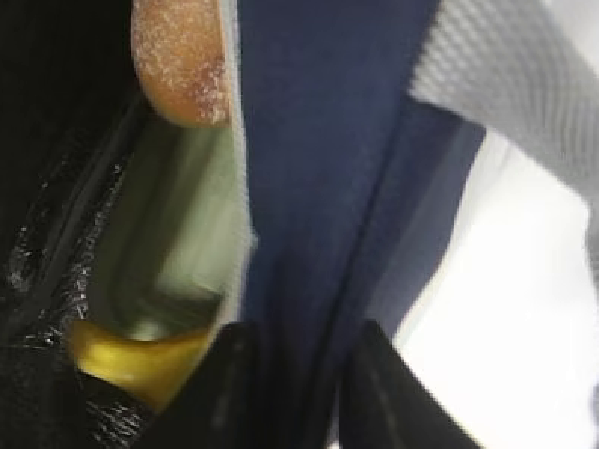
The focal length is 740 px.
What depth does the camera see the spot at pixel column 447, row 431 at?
About 8.6 centimetres.
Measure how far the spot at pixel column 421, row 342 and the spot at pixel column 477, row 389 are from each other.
Best guess: 3.1 centimetres.
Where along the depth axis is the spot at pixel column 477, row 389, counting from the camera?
It's roughly 31.8 centimetres from the lens.
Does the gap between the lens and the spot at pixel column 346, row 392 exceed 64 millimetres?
Yep.
